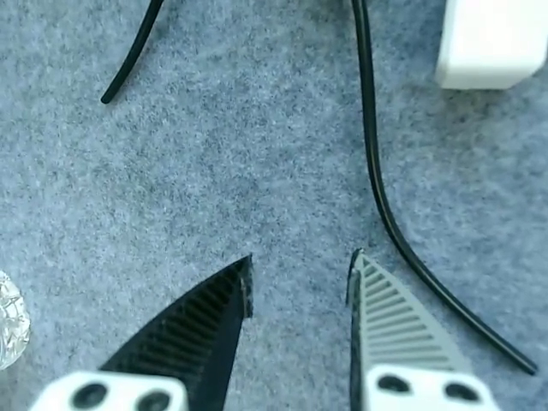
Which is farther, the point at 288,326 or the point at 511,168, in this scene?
the point at 288,326

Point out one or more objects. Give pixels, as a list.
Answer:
- white casing [492,44]
- thin black cable [381,206]

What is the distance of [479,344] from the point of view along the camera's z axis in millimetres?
127

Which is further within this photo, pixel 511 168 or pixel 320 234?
pixel 320 234

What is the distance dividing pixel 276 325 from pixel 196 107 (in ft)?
0.33

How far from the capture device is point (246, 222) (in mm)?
164

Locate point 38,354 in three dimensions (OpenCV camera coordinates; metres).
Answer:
(-0.157, 0.098, 0.259)

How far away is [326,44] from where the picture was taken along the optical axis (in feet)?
0.44

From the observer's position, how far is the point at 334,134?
5.41 inches

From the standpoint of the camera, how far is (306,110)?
142 millimetres

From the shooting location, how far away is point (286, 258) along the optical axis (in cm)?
15.8

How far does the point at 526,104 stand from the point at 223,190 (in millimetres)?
112

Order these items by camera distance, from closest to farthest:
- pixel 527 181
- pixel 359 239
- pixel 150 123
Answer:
pixel 527 181, pixel 359 239, pixel 150 123

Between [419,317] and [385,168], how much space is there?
2.12 inches

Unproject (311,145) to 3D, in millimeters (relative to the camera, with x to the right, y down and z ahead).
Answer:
(14, -23, 142)

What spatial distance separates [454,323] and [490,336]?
0.037 feet

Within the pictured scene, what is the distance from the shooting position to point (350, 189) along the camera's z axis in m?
0.14

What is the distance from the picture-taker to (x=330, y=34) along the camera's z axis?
13.2cm
